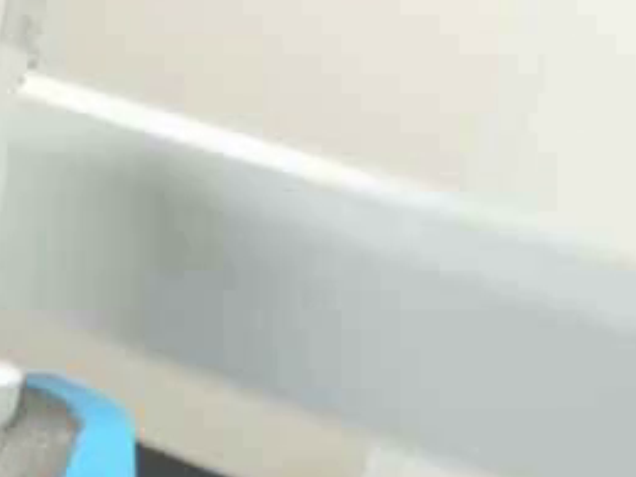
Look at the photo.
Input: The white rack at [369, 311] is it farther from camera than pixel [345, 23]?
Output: No.
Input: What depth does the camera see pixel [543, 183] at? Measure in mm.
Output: 413 mm.
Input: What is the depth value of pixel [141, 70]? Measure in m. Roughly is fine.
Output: 1.09 m.
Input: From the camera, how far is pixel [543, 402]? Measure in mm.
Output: 213 mm.
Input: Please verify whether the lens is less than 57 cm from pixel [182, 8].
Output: No.
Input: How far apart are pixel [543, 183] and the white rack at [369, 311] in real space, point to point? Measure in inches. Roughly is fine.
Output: 8 in.
